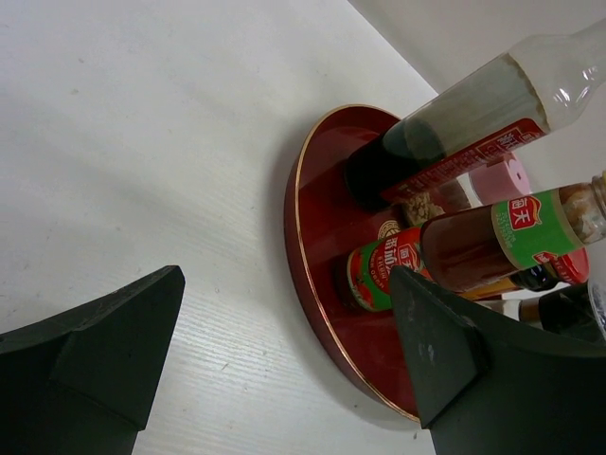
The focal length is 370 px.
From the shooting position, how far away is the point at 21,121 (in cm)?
19.3

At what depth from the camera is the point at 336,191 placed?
0.333 meters

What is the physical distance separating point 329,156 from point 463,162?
117 millimetres

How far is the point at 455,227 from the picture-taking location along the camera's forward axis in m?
0.223

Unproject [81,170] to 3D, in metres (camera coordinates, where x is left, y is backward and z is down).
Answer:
(0.119, -0.204, -0.035)

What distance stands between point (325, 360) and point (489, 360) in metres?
0.206

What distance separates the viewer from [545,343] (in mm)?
67

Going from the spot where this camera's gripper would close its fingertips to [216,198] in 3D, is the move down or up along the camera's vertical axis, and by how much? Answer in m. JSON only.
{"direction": "up", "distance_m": 0.040}

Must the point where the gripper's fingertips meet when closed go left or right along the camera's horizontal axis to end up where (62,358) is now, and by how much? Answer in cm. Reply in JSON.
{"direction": "left", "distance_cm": 4.3}

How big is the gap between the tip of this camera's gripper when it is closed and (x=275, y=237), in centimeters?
12.6

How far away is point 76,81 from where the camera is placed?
0.717ft

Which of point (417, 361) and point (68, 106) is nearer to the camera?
point (417, 361)

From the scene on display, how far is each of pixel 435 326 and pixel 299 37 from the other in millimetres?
367

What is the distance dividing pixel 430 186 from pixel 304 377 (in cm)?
18.1

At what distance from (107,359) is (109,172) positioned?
15.2cm

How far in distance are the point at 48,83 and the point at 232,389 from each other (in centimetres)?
20.5

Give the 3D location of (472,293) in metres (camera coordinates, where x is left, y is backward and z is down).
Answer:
(-0.142, -0.295, 0.049)

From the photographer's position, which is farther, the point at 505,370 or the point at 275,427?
the point at 275,427

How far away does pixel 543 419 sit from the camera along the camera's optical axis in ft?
0.195

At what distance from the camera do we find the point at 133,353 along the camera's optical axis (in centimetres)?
10.5

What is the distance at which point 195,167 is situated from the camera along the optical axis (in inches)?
9.90

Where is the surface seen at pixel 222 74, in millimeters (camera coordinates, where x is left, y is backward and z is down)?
(60, -296, -127)

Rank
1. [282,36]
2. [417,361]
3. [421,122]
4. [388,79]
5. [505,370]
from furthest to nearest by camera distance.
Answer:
[388,79] > [282,36] > [421,122] > [417,361] > [505,370]

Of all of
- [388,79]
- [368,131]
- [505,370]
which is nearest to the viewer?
[505,370]

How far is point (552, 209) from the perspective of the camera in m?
0.188

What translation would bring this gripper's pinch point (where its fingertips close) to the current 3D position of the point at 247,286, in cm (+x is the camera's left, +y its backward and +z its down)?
(2.7, -9.6, 1.9)

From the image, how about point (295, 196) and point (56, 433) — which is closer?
point (56, 433)
